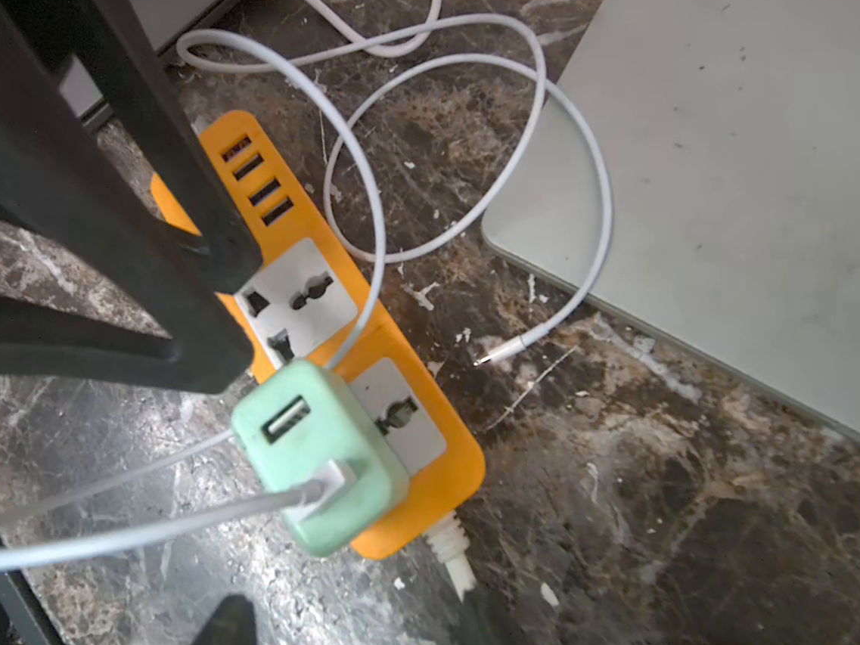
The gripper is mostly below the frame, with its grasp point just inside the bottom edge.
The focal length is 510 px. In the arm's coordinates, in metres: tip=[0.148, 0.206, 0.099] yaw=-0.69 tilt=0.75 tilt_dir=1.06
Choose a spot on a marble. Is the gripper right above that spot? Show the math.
Marble: pixel (693, 536)
Going straight down, the gripper lands at: (401, 556)
Offset right in the image: about 0.095 m
Offset up in the image: about 0.009 m
Image right, in the arm's axes = (cos(yaw), sin(yaw)) = (cos(-0.69), sin(-0.69)) = (0.771, -0.637)
Image up, in the arm's axes = (-sin(yaw), cos(yaw)) = (0.637, 0.771)
Move = offset right * image right + offset up * image up = 0.095 * (0.771, -0.637) + 0.009 * (0.637, 0.771) = (0.079, -0.054) m
Goal = tip + move = (0.148, 0.206) + (0.079, -0.054) = (0.227, 0.152) m
Distance to move = sqrt(0.079^2 + (-0.054)^2) = 0.096 m
Lined up (within 0.02 m)? 0.096 >= 0.02, so no
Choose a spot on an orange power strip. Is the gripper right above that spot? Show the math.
Orange power strip: pixel (275, 206)
Going straight down, the gripper lands at: (401, 556)
Offset right in the image: about -0.040 m
Offset up in the image: about 0.114 m
Image right, in the arm's axes = (cos(yaw), sin(yaw)) = (cos(-0.69), sin(-0.69)) = (0.771, -0.637)
Image up, in the arm's axes = (-sin(yaw), cos(yaw)) = (0.637, 0.771)
Move = offset right * image right + offset up * image up = -0.040 * (0.771, -0.637) + 0.114 * (0.637, 0.771) = (0.042, 0.113) m
Goal = tip + move = (0.148, 0.206) + (0.042, 0.113) = (0.190, 0.319) m
Distance to move = sqrt(0.042^2 + 0.113^2) = 0.121 m
Lined up (within 0.02 m)? 0.121 >= 0.02, so no
